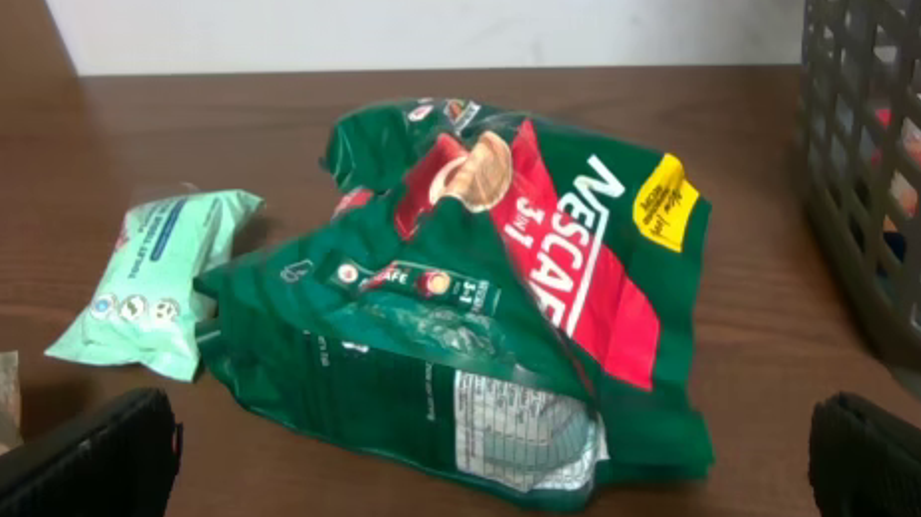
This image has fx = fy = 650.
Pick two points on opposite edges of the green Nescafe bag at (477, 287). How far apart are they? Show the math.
Physical size: about 17.7 cm
Opposite edges: (425, 469), (527, 116)
Apparent size = sqrt((527 - 425)^2 + (469 - 116)^2) = 367 px
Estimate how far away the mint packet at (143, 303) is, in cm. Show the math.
Physical size: about 9.8 cm
Opposite edges: (119, 364), (186, 196)
Apparent size = sqrt((186 - 119)^2 + (364 - 196)^2) = 181 px
Distance = focal length * physical size / apparent size = 650 * 9.8 / 181 = 35.2 cm
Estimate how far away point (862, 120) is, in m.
0.286
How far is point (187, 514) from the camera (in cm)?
26.5
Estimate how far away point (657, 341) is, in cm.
29.3
